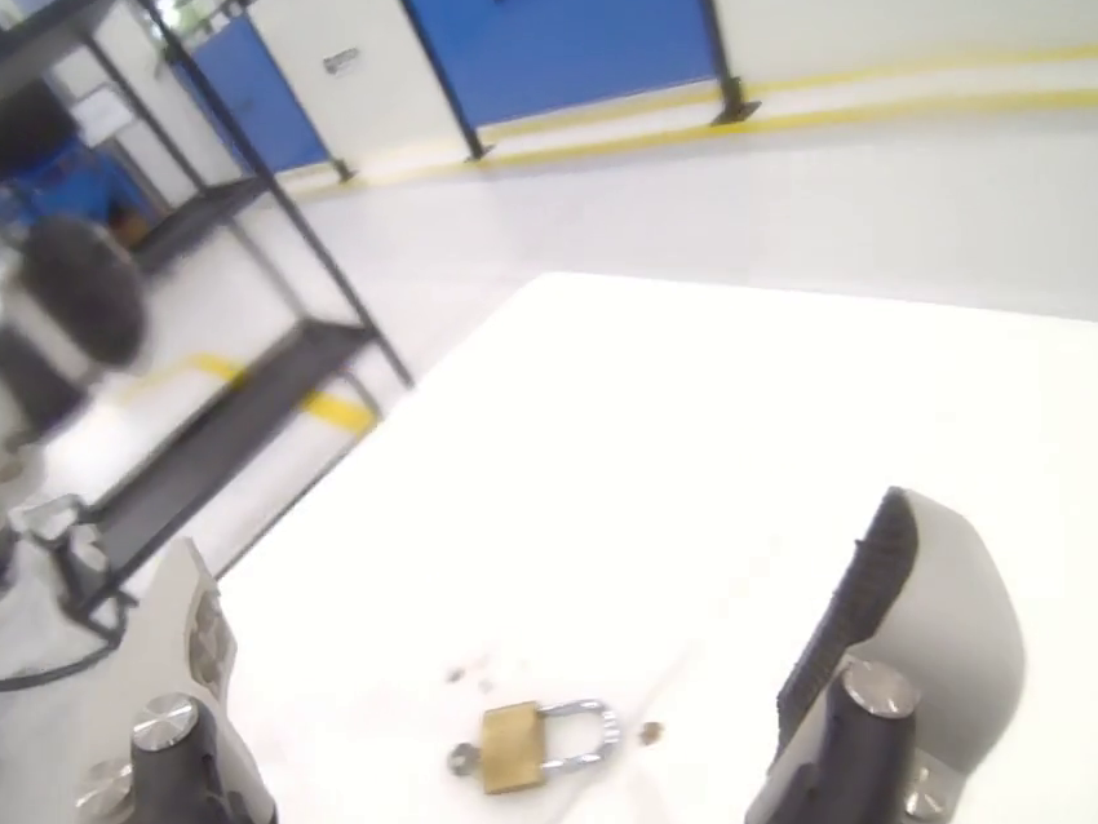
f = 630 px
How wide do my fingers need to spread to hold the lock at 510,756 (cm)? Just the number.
4.2

